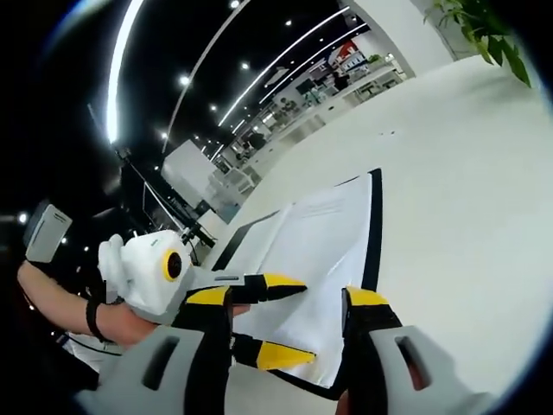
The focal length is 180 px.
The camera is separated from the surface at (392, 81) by 250.8 cm.
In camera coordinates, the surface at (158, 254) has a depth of 11.2 cm.
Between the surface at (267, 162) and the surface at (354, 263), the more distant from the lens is the surface at (267, 162).
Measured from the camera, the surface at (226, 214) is 406.8 cm away.
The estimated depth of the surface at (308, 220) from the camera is 30.8 cm.
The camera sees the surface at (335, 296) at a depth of 15.7 cm.
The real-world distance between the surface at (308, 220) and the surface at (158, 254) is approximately 23.9 cm.
